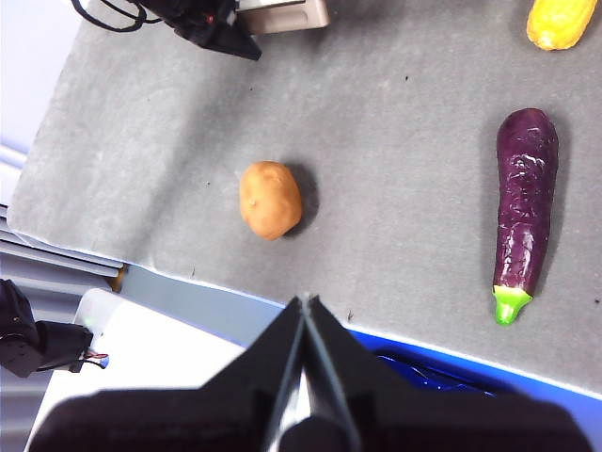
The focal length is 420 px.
Prompt: Figure out the length of the dark purple vegetable.
Response: At full length, the dark purple vegetable measures close to 15.1 centimeters.

Prompt: Depth reading at the corn?
Response: The distance between the lens and the corn is 33.7 centimeters.

Prompt: Camera distance of the dark purple vegetable?
Response: In this image, the depth of the dark purple vegetable is roughly 31.7 centimeters.

Prompt: For the log: distance between the dark purple vegetable at <528, 140> and the corn at <557, 23>?
Response: A string stretched from the dark purple vegetable at <528, 140> to the corn at <557, 23> would measure 10.6 centimeters.

